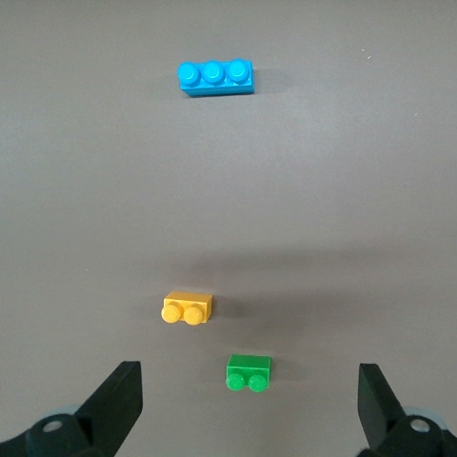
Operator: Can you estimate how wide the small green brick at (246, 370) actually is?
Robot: 62 millimetres
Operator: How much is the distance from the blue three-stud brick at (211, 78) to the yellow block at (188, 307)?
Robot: 305 millimetres
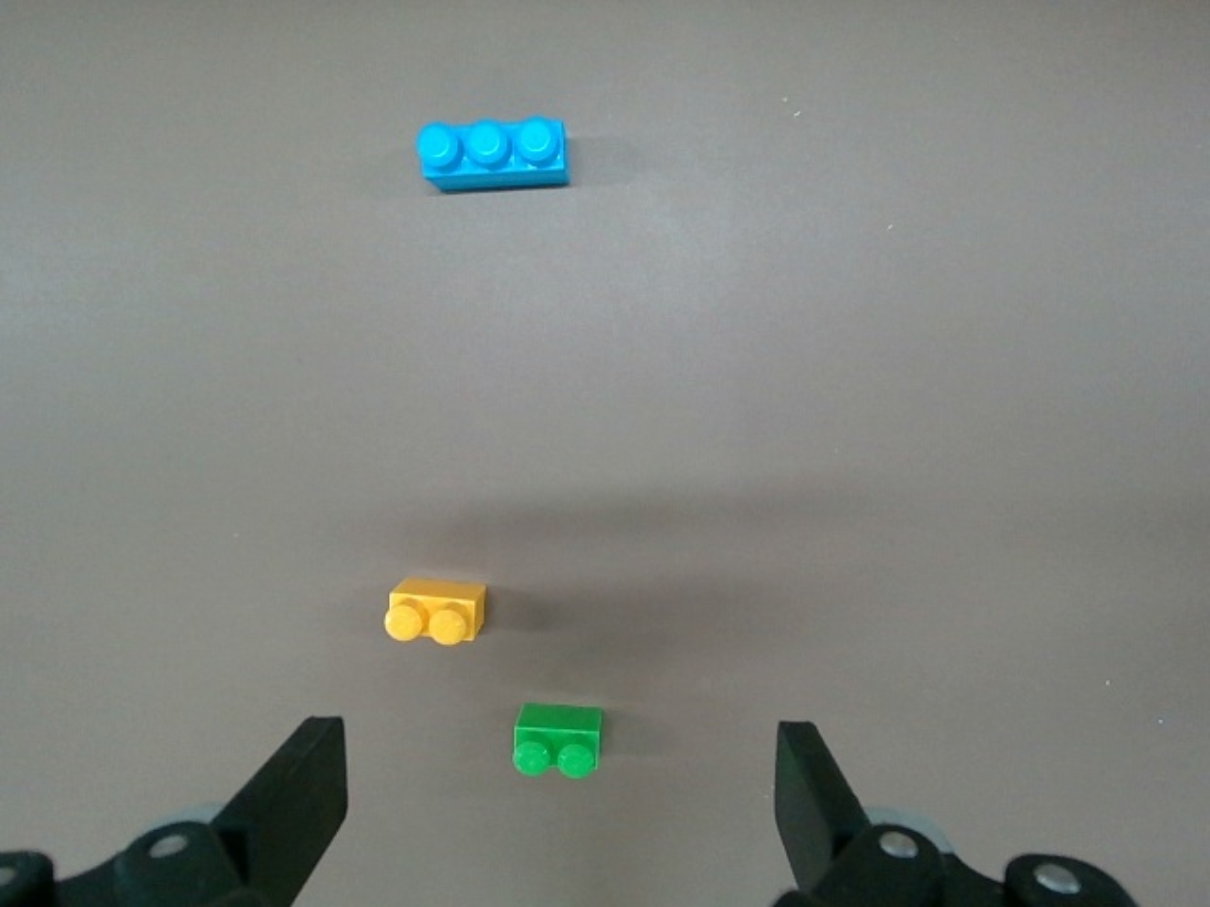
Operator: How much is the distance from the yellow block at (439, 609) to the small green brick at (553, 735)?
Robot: 125 millimetres
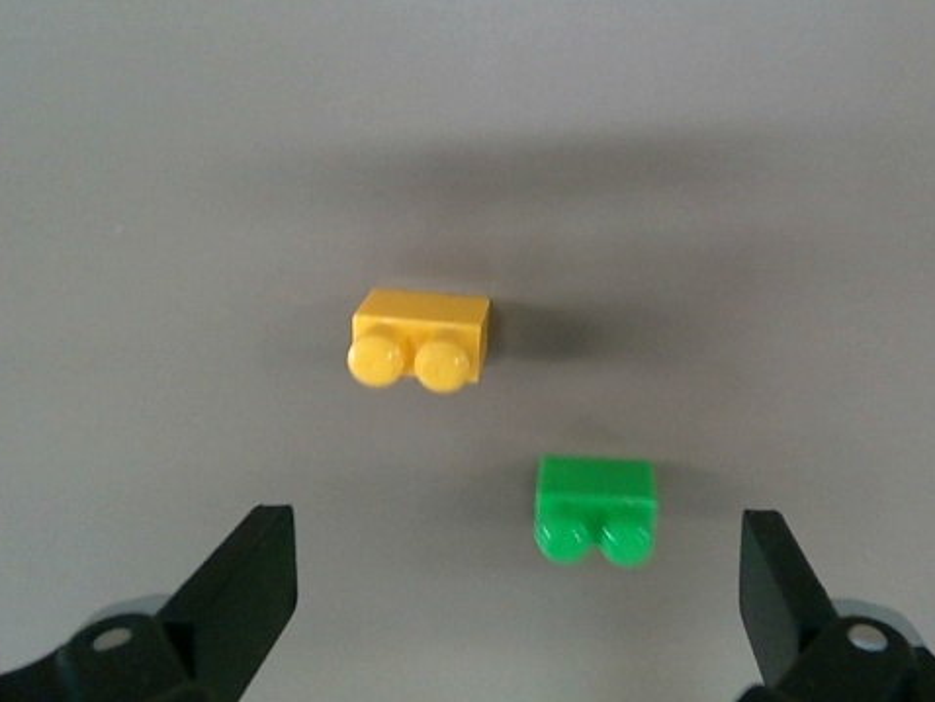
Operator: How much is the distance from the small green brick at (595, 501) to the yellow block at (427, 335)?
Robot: 125 millimetres
